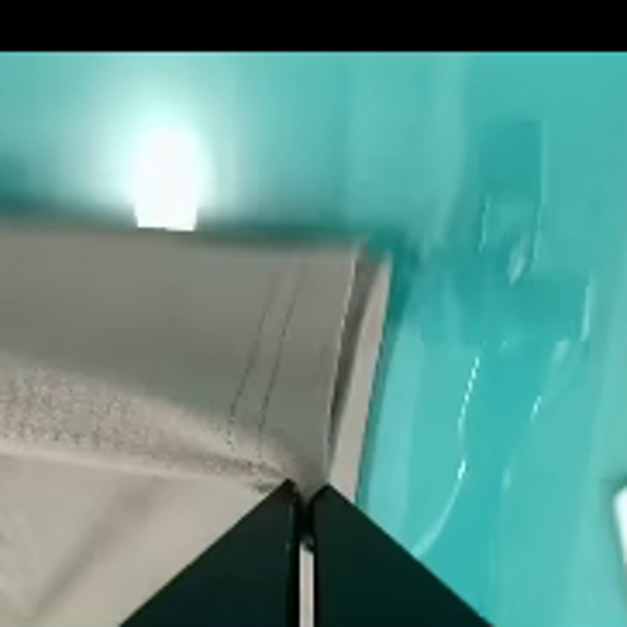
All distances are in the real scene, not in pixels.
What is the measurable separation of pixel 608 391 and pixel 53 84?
0.817 feet

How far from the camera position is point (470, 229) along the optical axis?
30.5 centimetres

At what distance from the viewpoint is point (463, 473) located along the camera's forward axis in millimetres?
326

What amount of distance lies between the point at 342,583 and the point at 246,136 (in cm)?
22.8

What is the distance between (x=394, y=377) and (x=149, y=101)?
146 millimetres

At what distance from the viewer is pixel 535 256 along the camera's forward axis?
30.4 cm

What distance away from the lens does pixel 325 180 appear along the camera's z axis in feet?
1.018

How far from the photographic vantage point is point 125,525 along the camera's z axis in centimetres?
32.3

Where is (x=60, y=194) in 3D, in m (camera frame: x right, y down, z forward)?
(-0.104, -0.049, 0.325)

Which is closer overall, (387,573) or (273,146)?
(387,573)

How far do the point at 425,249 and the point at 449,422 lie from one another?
71 mm

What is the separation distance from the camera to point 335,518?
5.51 inches

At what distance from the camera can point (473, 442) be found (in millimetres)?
322

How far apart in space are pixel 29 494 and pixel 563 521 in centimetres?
22.4

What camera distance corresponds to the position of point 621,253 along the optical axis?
0.299 m

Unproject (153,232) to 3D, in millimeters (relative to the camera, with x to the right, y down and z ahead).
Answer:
(-64, -33, 318)

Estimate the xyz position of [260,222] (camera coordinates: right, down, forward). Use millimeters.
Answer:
(-21, -36, 316)

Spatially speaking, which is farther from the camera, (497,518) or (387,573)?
(497,518)

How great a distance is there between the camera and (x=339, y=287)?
304 mm

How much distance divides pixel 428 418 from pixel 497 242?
0.244 ft
